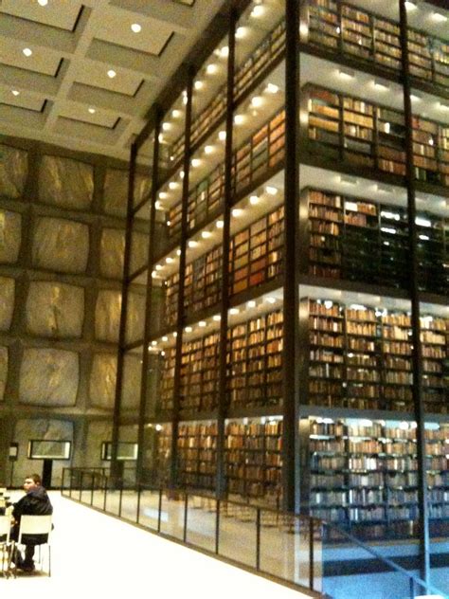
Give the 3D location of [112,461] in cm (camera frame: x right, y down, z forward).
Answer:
(-279, 401, 1532)

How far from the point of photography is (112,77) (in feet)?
47.4

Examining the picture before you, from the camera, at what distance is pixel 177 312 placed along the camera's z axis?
42.2ft

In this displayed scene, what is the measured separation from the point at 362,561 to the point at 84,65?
39.9 ft

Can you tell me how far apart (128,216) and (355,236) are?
915 centimetres

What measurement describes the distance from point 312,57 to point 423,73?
2.57 m

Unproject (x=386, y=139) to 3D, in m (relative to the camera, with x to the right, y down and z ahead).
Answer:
(2.60, -2.56, 9.88)

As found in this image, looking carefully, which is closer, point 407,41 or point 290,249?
point 290,249

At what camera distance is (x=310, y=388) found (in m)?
8.64

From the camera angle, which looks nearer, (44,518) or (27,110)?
(44,518)

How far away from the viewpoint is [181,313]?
12.5m

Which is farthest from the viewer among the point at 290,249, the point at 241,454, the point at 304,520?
the point at 241,454

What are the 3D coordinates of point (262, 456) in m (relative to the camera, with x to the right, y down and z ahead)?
(0.59, 2.41, 9.48)

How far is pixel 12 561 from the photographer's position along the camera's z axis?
576 cm

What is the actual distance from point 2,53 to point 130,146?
447cm

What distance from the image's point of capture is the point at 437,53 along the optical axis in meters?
10.9

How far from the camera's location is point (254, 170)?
33.5ft

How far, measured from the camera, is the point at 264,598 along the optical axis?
16.4ft

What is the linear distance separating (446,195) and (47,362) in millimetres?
10823

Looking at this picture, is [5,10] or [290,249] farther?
[5,10]

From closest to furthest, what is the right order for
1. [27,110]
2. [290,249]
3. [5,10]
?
[290,249], [5,10], [27,110]

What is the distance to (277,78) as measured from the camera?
9.60 metres

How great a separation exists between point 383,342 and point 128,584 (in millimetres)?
5460
